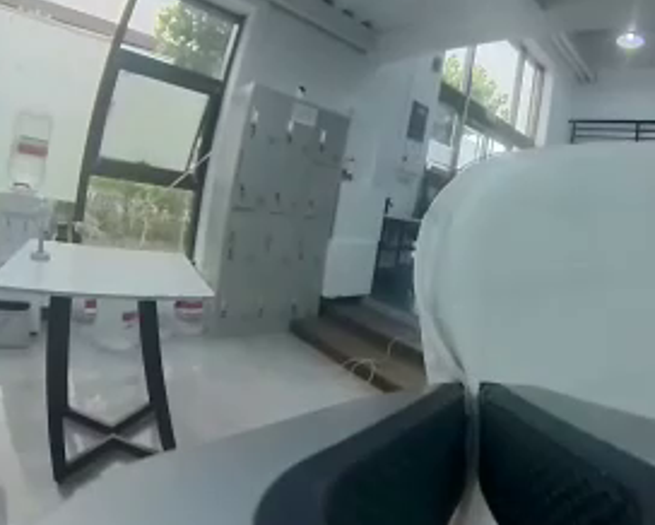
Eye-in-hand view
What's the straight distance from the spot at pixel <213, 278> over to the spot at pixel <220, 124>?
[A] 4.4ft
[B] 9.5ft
[A]
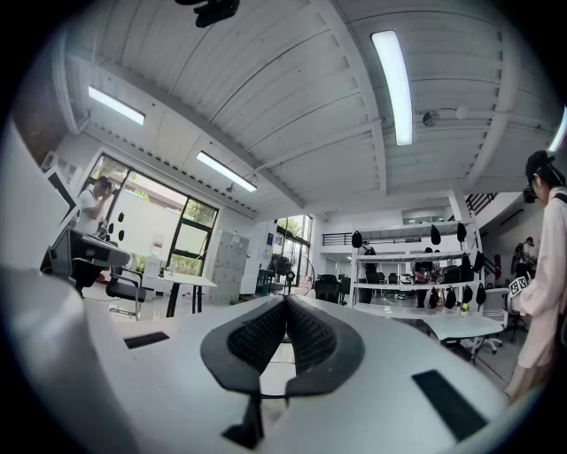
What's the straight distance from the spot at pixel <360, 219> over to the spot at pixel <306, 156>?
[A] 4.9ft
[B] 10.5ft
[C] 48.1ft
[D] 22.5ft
[D]
